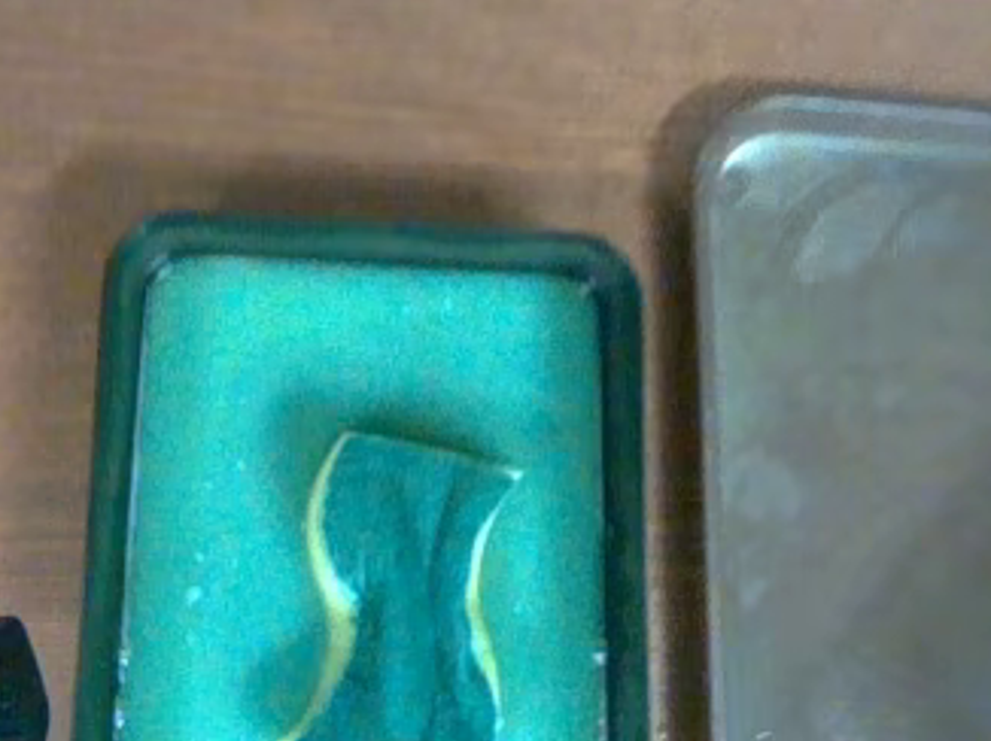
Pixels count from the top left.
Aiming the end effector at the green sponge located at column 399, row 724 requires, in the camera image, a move down.
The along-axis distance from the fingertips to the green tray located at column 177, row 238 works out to 262 mm.
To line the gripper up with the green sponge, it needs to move 45 mm to the left.
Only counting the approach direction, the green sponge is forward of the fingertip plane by 165 mm.
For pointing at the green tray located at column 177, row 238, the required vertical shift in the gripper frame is down.
